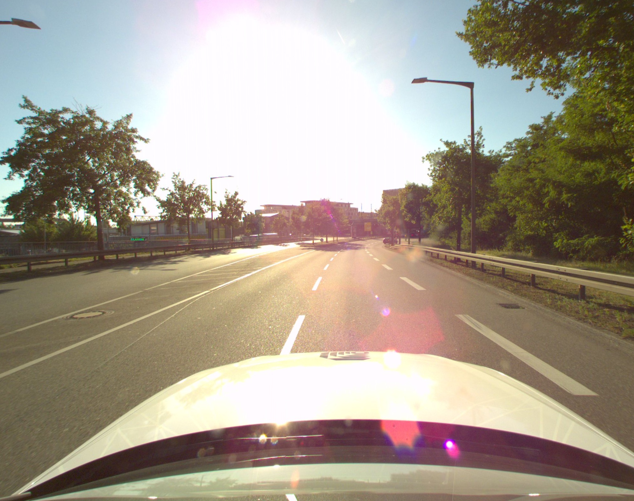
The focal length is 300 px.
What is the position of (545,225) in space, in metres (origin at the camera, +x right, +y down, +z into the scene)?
(14.32, -1.51, 17.59)

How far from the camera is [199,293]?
29.6 ft

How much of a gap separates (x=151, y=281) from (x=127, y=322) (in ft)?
20.0

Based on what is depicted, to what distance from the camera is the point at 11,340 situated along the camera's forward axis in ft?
16.9

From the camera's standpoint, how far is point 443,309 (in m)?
6.35

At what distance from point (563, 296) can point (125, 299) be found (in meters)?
10.7

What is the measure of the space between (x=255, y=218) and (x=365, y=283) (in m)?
46.4

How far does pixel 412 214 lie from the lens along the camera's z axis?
94.8ft

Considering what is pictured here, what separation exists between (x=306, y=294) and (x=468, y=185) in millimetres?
11535

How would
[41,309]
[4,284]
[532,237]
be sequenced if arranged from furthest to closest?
[532,237]
[41,309]
[4,284]

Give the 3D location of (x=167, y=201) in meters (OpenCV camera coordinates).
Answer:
(-13.68, -4.55, 28.91)

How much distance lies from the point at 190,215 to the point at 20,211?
50.4ft

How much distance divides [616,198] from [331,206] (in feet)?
187

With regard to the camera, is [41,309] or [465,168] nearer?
[41,309]

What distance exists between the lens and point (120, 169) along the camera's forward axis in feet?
60.1

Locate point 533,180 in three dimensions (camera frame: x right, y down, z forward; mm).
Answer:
(10916, -3454, 14158)

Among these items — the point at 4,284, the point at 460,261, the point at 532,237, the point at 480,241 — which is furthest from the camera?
the point at 480,241

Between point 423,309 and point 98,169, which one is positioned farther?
point 98,169

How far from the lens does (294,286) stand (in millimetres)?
9833

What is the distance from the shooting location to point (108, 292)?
9.56 m

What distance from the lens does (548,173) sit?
13501mm

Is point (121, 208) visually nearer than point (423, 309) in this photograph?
No

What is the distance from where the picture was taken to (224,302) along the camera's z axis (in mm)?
7693
